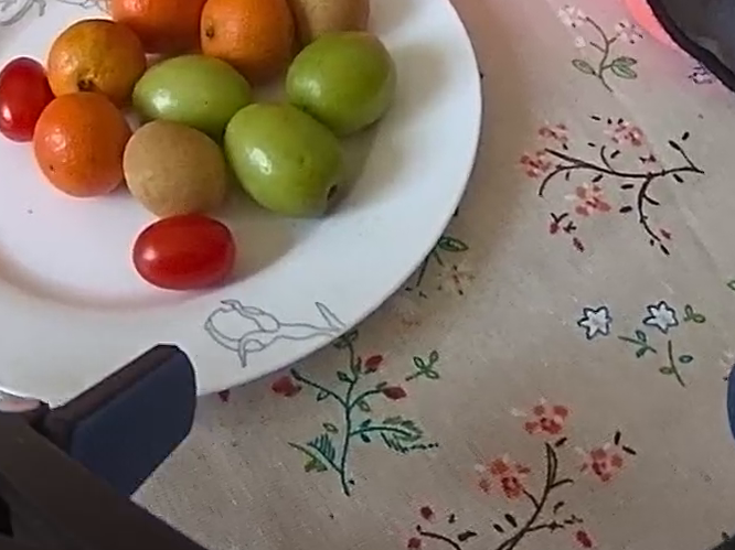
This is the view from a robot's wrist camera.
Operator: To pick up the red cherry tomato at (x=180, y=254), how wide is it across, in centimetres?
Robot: 1.9 centimetres
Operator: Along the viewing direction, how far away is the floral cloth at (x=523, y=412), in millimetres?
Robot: 204 millimetres
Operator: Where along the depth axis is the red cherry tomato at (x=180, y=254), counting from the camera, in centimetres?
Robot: 20.2 centimetres
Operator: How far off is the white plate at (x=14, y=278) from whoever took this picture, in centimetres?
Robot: 20.6 centimetres
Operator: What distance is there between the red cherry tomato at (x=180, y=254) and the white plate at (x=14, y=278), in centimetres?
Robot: 5.4 centimetres
